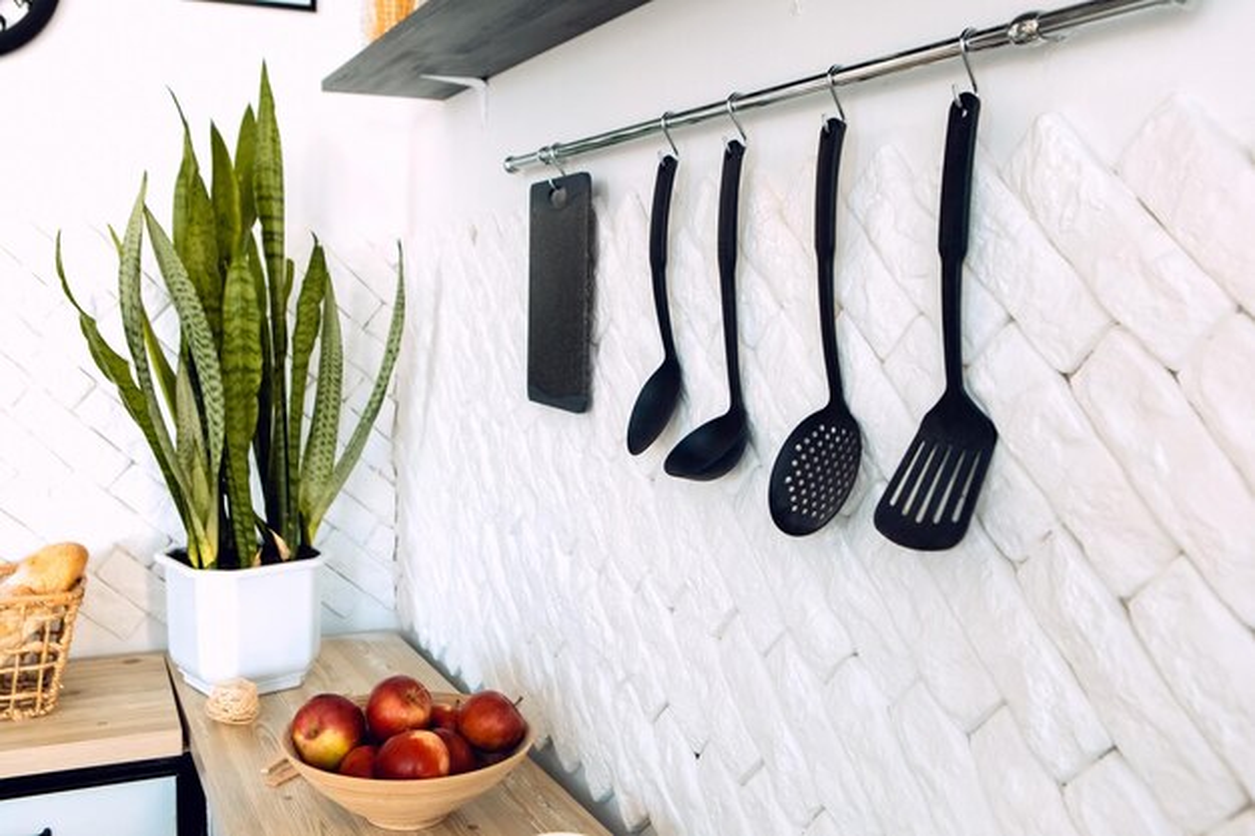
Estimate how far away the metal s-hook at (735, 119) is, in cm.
98.5
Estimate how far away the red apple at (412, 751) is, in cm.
116.8
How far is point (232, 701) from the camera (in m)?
1.532
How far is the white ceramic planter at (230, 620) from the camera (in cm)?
165.3
